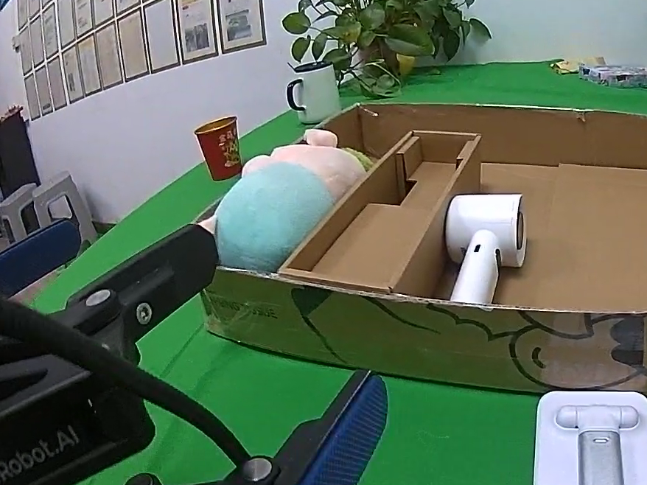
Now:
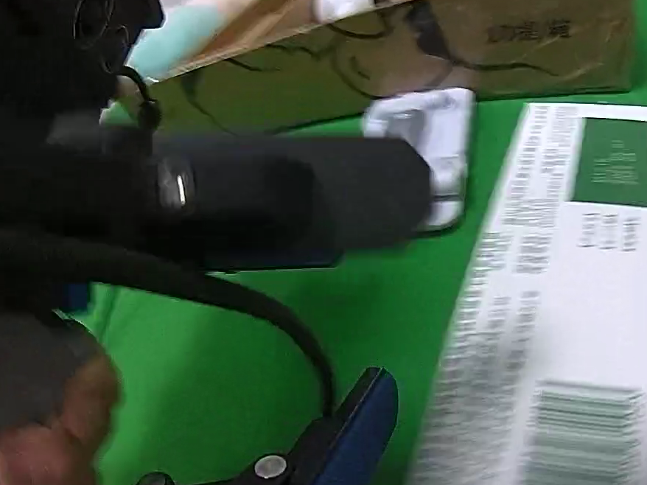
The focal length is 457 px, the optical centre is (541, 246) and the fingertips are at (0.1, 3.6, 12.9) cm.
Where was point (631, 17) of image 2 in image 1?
out of view
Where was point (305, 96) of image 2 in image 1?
[457, 361]
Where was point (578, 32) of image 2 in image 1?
out of view
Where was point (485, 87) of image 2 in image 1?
out of view
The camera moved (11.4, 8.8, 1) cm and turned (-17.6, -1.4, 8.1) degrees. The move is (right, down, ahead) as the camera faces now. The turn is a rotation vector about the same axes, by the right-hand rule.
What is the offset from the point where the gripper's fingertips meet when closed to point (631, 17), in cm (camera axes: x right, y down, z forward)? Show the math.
Same point in image 1: out of view, so can't triangulate
Estimated depth ≈ 21.7 cm
Right of the camera ≈ 4.8 cm
Down from the camera ≈ -12.1 cm
Offset = (right, down, depth) − fingertips = (4.8, -12.1, 21.7) − (0.1, 3.6, 12.9) = (4.7, -15.7, 8.8) cm
If I closed now, would that point be between the fingertips? no
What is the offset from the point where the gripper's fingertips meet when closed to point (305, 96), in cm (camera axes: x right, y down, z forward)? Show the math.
Same point in image 1: (457, 361)
Lens distortion: too large to triangulate
Estimated depth ≈ 25.2 cm
Right of the camera ≈ -15.0 cm
Down from the camera ≈ -9.5 cm
Offset = (right, down, depth) − fingertips = (-15.0, -9.5, 25.2) − (0.1, 3.6, 12.9) = (-15.1, -13.1, 12.3) cm
If I closed now, would that point be between the fingertips? no
